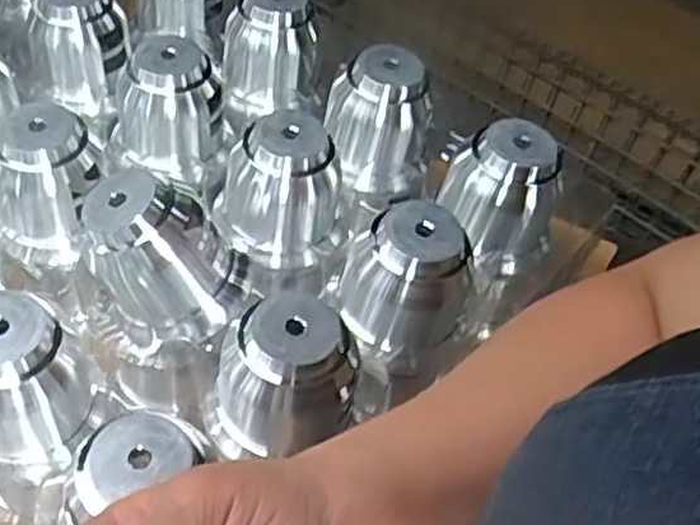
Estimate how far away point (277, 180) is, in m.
0.484
